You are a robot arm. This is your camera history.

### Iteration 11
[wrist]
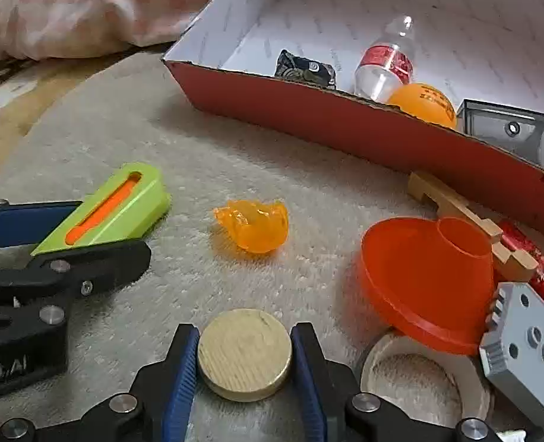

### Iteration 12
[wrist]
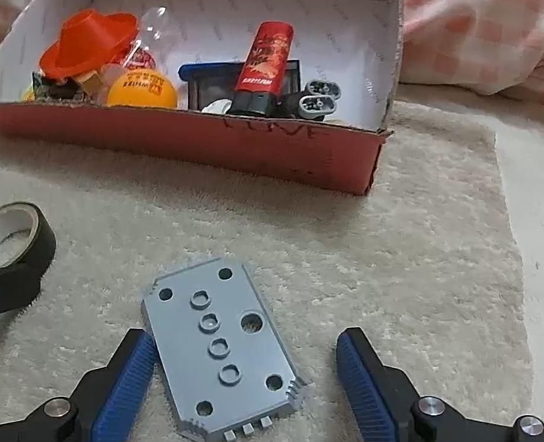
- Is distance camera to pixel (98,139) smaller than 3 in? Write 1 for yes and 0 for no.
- 0
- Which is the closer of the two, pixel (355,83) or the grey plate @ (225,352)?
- the grey plate @ (225,352)
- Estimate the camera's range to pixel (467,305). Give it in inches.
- approximately 5.1 in
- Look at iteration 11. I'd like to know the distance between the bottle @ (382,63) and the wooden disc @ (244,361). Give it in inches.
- approximately 6.5 in
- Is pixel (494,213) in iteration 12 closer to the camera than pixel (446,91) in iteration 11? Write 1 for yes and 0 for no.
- 1
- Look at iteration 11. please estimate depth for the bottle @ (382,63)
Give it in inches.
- approximately 7.1 in
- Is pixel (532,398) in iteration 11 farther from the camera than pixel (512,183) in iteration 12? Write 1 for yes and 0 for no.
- 0
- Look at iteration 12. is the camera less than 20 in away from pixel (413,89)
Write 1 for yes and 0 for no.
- 1
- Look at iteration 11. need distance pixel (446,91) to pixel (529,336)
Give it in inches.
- approximately 6.3 in
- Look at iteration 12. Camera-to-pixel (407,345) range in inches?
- approximately 4.8 in
